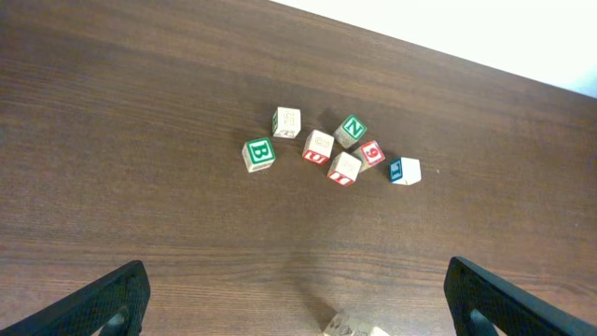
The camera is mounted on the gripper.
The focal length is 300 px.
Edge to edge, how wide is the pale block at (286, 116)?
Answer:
3.6 cm
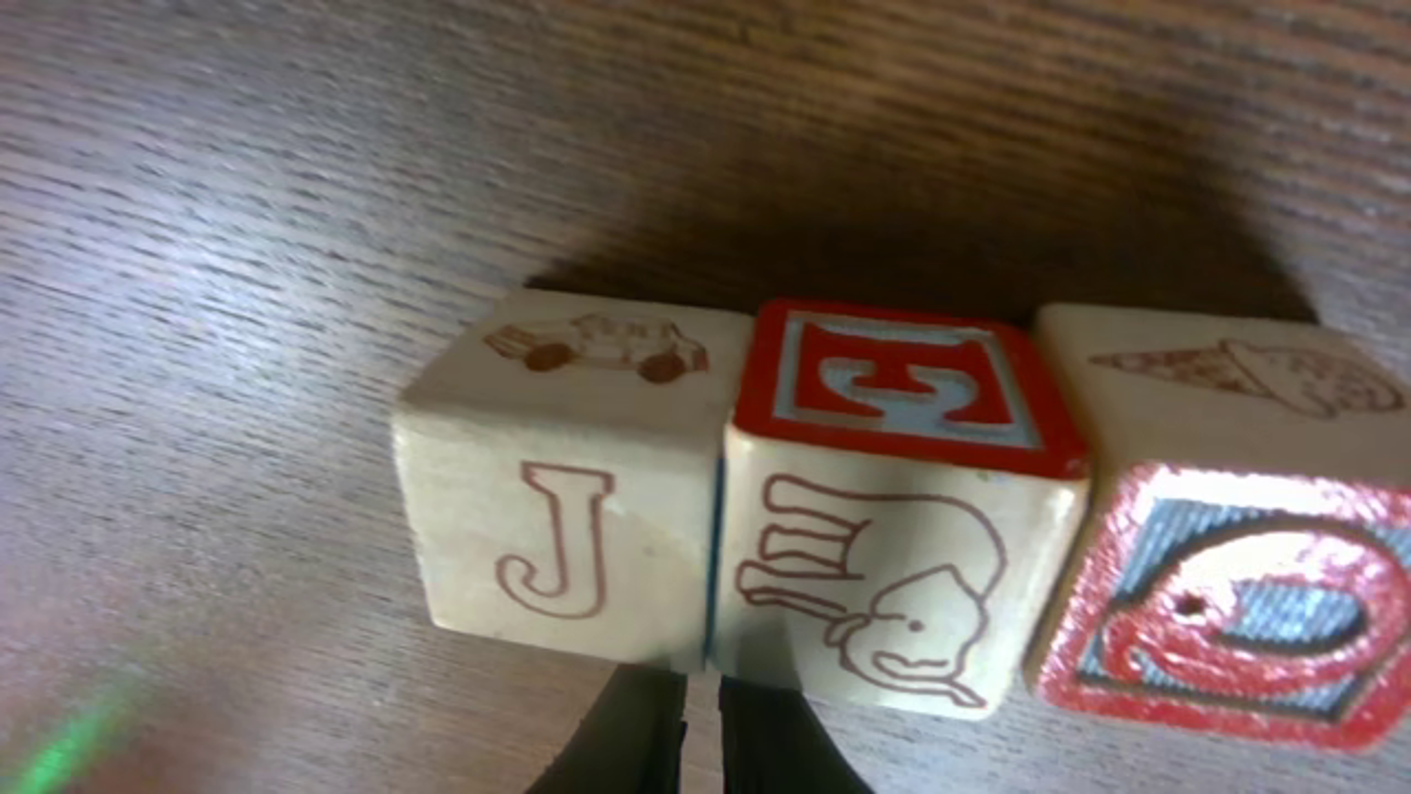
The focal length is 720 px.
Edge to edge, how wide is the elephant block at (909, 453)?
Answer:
2.8 cm
